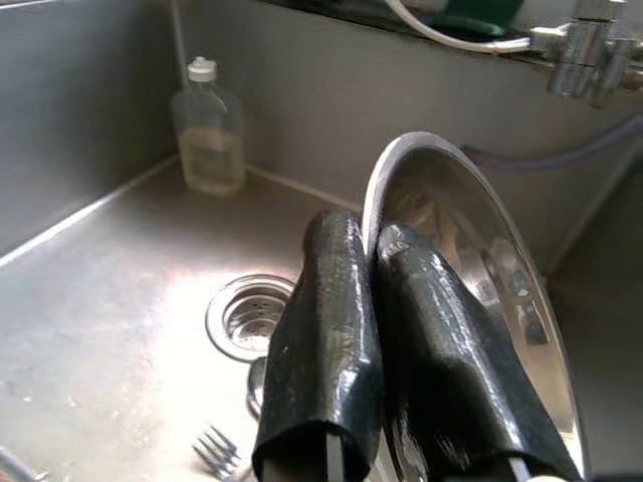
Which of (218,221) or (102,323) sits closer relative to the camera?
(102,323)

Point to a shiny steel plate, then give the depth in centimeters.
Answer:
(481, 261), 19.3 centimeters

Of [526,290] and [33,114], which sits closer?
[526,290]

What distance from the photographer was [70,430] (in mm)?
307

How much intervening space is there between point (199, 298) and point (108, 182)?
0.681 ft

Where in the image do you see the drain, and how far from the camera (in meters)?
(249, 316), 0.410 meters

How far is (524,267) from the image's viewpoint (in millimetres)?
193

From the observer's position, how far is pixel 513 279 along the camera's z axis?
0.627 ft

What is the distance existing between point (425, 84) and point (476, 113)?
5.8cm

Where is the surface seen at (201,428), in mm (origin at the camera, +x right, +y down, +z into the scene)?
(-95, 155, 318)

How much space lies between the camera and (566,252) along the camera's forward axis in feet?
1.359

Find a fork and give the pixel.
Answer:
(216, 453)

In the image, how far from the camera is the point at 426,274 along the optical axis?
6.9 cm

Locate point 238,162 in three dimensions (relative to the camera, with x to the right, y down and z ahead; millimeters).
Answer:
(-105, -91, 514)

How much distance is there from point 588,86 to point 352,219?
22.7 cm

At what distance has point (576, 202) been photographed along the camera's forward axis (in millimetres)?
390

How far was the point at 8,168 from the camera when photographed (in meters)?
0.386

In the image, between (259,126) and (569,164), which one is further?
(259,126)

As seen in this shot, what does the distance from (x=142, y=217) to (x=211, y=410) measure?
0.873 ft

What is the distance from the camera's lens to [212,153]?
502mm
